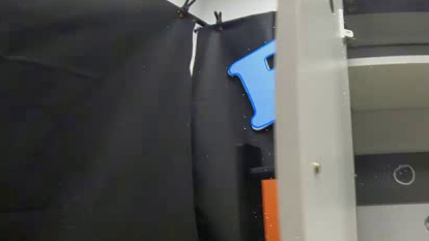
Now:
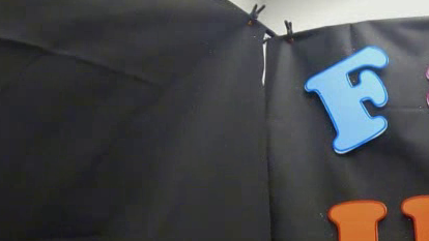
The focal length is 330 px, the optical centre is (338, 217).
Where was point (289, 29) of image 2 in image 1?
[218, 19]
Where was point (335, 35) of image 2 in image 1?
[258, 23]
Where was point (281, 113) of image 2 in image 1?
[206, 95]
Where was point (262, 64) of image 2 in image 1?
[192, 52]
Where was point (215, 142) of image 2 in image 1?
[143, 125]
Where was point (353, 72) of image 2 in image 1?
[271, 57]
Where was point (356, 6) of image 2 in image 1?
out of view
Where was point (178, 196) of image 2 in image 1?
[112, 172]
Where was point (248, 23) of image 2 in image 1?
[179, 16]
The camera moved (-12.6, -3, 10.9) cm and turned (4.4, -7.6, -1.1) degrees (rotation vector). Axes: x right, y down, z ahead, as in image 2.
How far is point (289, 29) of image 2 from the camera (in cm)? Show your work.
Same point in image 1: (218, 19)
Lens distortion: too large to triangulate
Depth ~ 96.9 cm
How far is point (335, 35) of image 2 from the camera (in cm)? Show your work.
Same point in image 1: (258, 23)
Lens distortion: too large to triangulate
Depth ~ 95.0 cm
